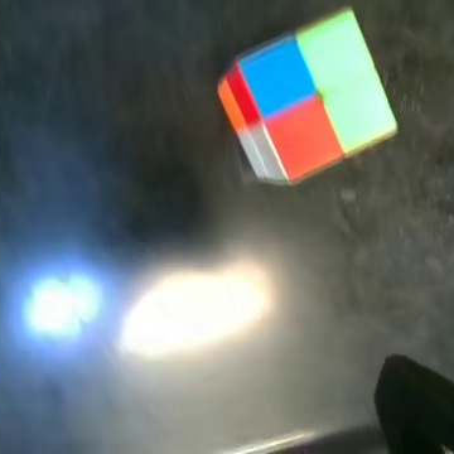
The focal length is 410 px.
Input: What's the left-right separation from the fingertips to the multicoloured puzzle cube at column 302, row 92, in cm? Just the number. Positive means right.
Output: 4.5
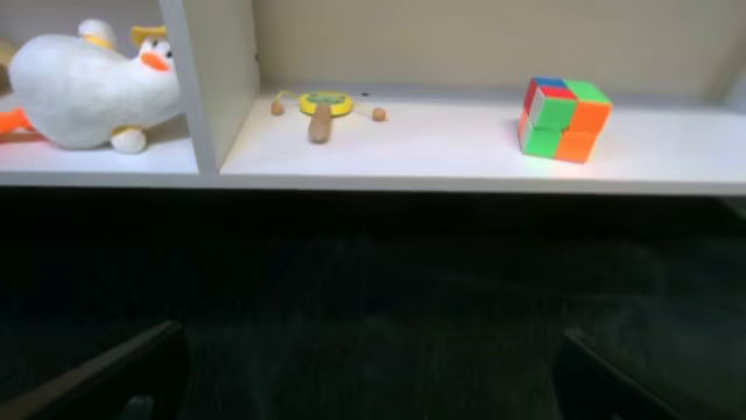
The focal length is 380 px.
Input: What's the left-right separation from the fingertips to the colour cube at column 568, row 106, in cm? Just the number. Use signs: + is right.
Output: 14.4
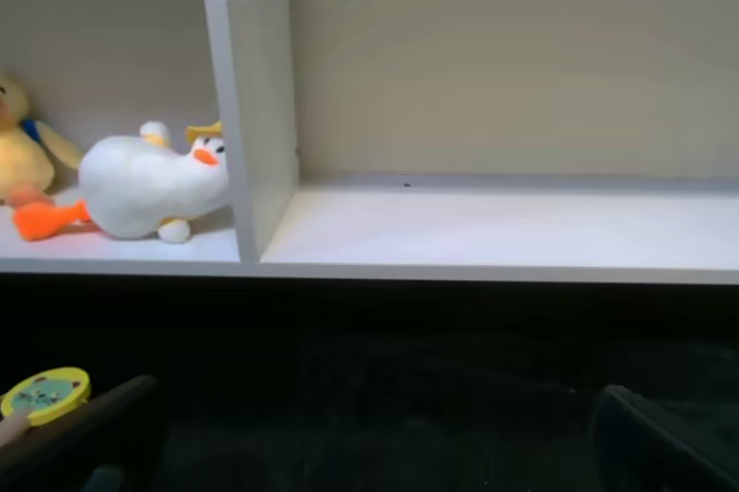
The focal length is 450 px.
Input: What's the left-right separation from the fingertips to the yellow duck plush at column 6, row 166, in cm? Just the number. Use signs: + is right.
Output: -30.7
